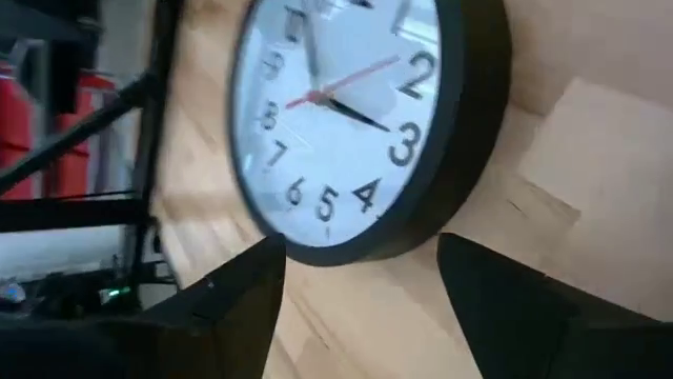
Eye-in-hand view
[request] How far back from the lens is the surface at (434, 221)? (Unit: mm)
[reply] about 164 millimetres
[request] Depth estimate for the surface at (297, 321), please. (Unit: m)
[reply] about 0.26 metres
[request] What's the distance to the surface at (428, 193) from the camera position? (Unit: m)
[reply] about 0.15 metres
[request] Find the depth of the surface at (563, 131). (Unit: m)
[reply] about 0.13 metres
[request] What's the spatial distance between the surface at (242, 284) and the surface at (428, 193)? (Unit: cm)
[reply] about 10 centimetres
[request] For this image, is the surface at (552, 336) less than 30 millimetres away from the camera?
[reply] no
